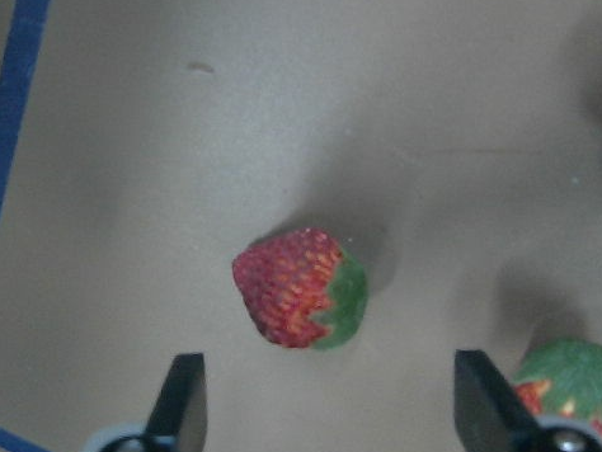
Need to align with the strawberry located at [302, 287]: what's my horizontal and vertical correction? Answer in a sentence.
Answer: To point right at the strawberry located at [302, 287], I need to shift 0.7 centimetres to the left and 2.9 centimetres up.
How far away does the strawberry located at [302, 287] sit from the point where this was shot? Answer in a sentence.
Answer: The distance from the camera to the strawberry located at [302, 287] is 14.8 centimetres.
